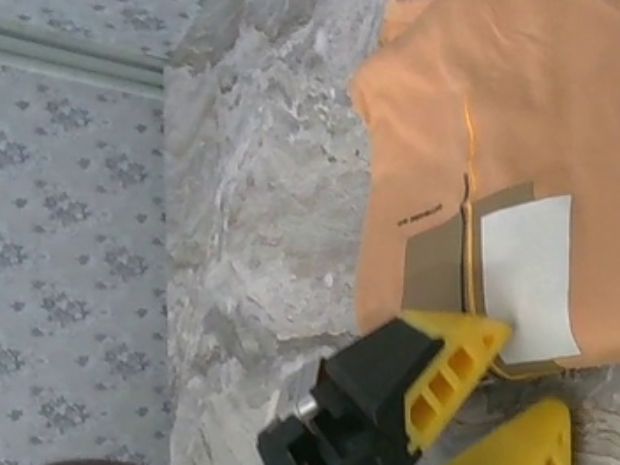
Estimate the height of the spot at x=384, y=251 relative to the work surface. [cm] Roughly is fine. 3 cm.
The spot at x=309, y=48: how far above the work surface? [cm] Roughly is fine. 0 cm.
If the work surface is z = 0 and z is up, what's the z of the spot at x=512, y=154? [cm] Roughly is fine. 3 cm.
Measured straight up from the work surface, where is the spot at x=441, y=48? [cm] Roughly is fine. 3 cm.
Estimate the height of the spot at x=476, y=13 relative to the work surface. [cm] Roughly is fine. 3 cm.
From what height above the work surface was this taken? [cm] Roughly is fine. 23 cm.
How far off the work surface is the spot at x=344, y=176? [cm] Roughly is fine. 0 cm.
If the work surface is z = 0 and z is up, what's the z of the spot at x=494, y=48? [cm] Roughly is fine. 3 cm.
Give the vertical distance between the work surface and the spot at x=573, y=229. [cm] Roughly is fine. 4 cm.
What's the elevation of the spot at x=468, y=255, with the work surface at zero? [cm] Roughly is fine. 4 cm.
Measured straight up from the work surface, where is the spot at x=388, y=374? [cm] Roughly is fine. 10 cm.
